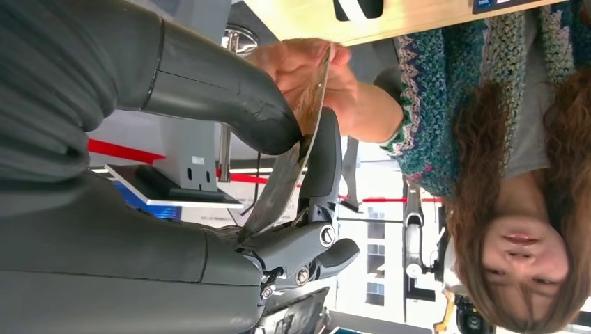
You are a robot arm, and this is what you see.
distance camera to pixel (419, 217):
1845 mm
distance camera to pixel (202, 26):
1334 mm
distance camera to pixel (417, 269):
1767 mm
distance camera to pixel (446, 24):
470 mm
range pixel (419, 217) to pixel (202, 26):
1592 mm
